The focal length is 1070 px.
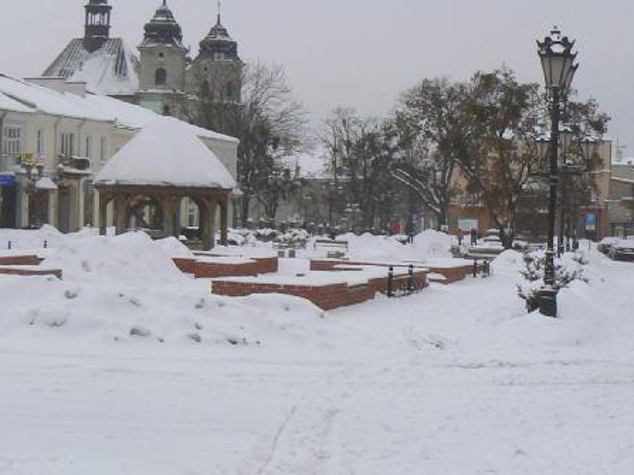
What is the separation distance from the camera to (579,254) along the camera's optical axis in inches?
1127

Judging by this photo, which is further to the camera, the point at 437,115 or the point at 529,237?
the point at 529,237

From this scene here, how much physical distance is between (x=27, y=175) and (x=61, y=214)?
5654 mm

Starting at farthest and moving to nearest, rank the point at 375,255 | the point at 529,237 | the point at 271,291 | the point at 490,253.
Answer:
the point at 529,237 → the point at 490,253 → the point at 375,255 → the point at 271,291

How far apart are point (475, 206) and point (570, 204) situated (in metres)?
15.9

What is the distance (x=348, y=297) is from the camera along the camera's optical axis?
61.8ft

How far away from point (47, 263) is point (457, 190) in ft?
140

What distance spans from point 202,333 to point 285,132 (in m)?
61.7

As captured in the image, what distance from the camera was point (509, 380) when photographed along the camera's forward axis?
12.1m

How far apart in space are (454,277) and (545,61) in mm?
11067

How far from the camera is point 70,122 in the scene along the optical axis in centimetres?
5224

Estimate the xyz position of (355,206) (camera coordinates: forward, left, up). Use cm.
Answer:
(7535, -270, 221)

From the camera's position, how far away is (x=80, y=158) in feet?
173

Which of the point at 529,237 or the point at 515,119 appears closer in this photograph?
the point at 515,119

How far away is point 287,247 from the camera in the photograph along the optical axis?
40.5 m

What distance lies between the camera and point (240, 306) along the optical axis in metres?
14.4

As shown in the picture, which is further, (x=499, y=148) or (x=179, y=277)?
(x=499, y=148)

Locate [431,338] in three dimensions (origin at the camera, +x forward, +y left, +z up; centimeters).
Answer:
(1525, -163, -143)

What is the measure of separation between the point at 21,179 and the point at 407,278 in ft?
98.6

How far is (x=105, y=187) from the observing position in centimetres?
2887

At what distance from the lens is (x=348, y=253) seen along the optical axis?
34.1 m

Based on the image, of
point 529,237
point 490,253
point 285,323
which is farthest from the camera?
point 529,237

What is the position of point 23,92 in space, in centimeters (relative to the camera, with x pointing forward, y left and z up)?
(5185, 1438, 708)
